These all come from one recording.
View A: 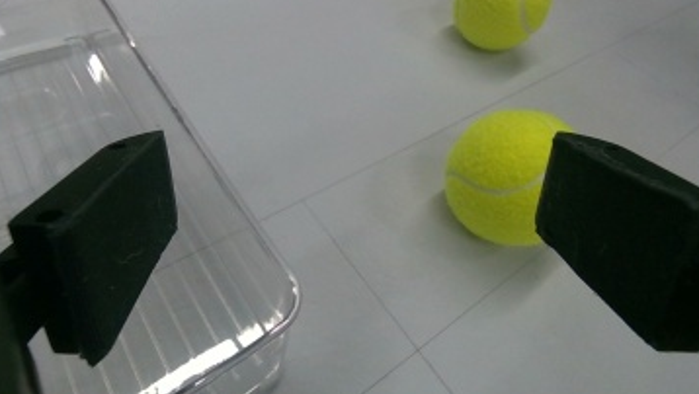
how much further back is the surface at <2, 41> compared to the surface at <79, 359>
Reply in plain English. Close to 10.2 cm.
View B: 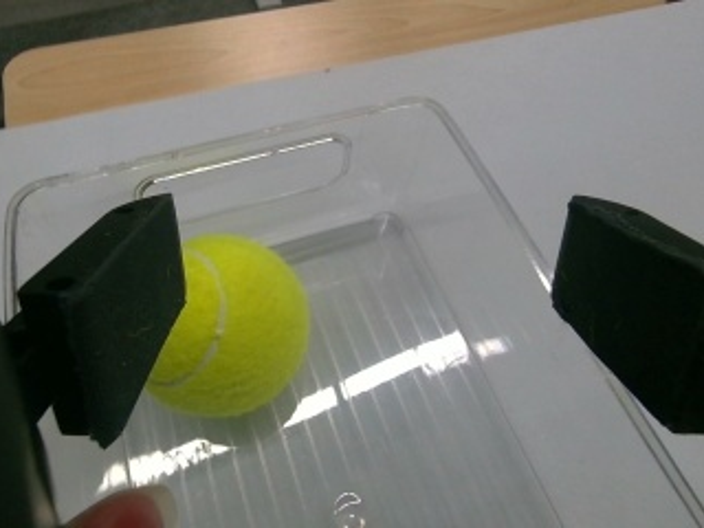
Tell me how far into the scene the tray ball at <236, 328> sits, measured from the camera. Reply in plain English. 15.1 cm.
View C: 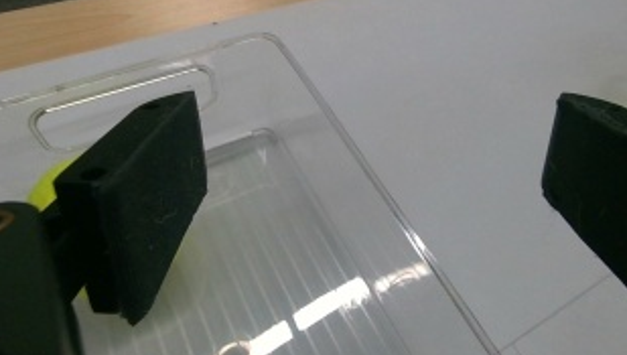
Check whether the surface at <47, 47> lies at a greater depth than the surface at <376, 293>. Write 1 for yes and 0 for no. 1
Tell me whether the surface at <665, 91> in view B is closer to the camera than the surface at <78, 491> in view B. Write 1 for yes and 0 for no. 0
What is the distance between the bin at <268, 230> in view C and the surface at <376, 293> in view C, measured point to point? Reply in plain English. My estimate is 6.7 cm.
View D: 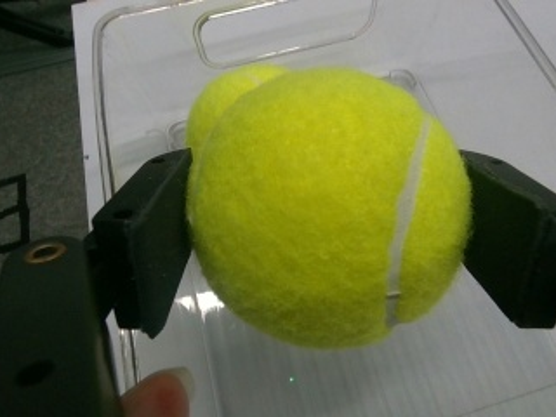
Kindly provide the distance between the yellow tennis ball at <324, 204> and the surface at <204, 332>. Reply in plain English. Close to 11.0 cm.
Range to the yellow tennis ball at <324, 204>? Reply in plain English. 7.6 cm or so.
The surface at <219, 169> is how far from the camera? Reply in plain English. It's about 8.6 cm away.
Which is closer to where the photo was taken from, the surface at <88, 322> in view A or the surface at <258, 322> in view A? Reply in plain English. The surface at <88, 322> in view A sits closer.
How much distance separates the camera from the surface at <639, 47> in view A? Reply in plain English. The depth is 37.0 cm.
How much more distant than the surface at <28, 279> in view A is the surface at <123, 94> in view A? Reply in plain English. That's about 17.7 cm.
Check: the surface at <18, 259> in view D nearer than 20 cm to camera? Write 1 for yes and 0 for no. 1
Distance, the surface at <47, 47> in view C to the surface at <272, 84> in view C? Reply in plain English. Looks like 20.3 cm.
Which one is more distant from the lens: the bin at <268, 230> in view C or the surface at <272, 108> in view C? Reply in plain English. I think the surface at <272, 108> in view C.
